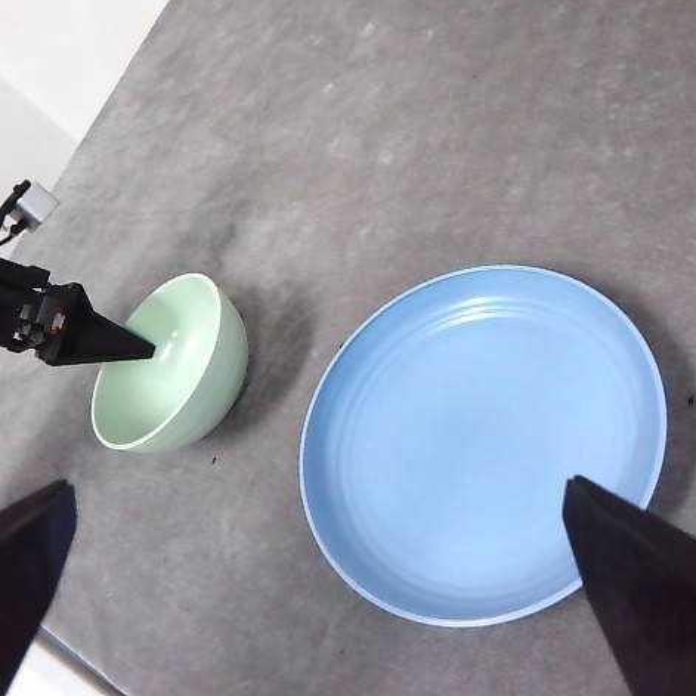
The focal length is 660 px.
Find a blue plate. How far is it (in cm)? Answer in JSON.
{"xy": [500, 381], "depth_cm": 37.3}
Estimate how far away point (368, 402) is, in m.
0.408
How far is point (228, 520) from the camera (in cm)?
43.6
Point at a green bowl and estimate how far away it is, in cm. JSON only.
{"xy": [154, 404], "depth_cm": 51.1}
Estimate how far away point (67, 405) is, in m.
0.601
